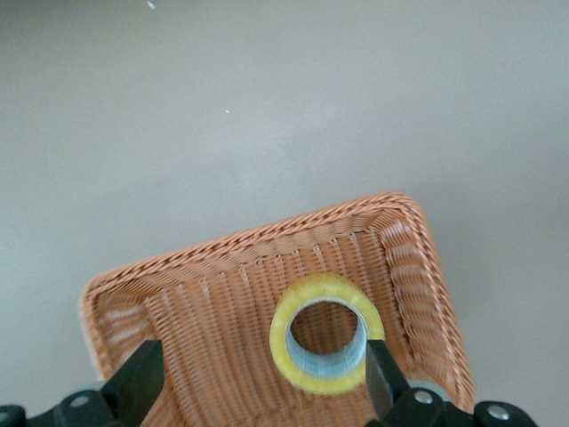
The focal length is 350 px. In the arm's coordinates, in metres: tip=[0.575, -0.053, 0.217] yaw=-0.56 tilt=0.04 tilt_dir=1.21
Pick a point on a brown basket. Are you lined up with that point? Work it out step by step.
Brown basket: at (206, 298)
Where the gripper would land: (280, 264)
Error right in the picture ≈ -0.083 m
Error up in the picture ≈ -0.038 m
Picture right, in the arm's axes = (cos(yaw), sin(yaw)) = (cos(-0.56), sin(-0.56)) = (0.847, -0.531)
Picture up, in the arm's axes = (-sin(yaw), cos(yaw)) = (0.531, 0.847)
Move = error right × picture right + error up × picture up = -0.083 × (0.847, -0.531) + (-0.038) × (0.531, 0.847) = (-0.090, 0.012) m
New position = tip + move = (0.575, -0.053) + (-0.090, 0.012) = (0.485, -0.041) m
Length of the move = √((-0.090)² + 0.012²) = 0.091 m
Lined up (within 0.02 m)? 0.091 ≥ 0.02, so no
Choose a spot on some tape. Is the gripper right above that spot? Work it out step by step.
Tape: at (336, 373)
Where the gripper would land: (280, 264)
Error right in the picture ≈ 0.055 m
Error up in the picture ≈ -0.101 m
Picture right, in the arm's axes = (cos(yaw), sin(yaw)) = (cos(-0.56), sin(-0.56)) = (0.847, -0.531)
Picture up, in the arm's axes = (-sin(yaw), cos(yaw)) = (0.531, 0.847)
Move = error right × picture right + error up × picture up = 0.055 × (0.847, -0.531) + (-0.101) × (0.531, 0.847) = (-0.007, -0.115) m
New position = tip + move = (0.575, -0.053) + (-0.007, -0.115) = (0.568, -0.168) m
Length of the move = √((-0.007)² + (-0.115)²) = 0.115 m
Lined up (within 0.02 m)? 0.115 ≥ 0.02, so no
